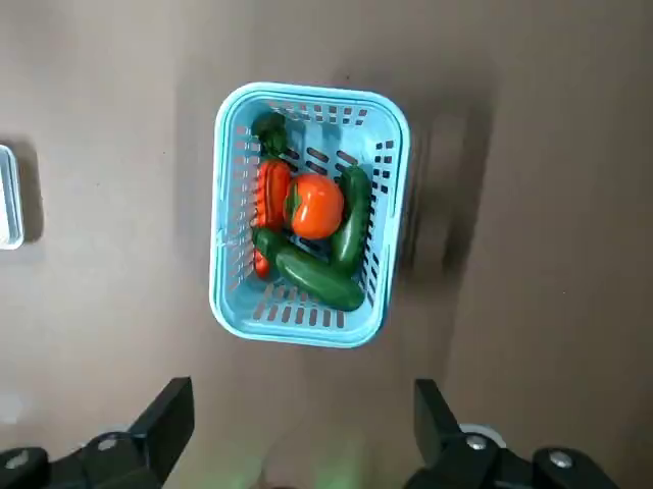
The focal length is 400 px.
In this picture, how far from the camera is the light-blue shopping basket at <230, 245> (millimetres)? around 450 mm
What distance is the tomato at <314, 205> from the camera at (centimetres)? around 47.8 cm
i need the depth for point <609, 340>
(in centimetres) around 60.1 cm
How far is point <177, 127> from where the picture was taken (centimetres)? around 54.4 cm
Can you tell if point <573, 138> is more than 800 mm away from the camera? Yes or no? no
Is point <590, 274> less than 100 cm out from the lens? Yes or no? yes
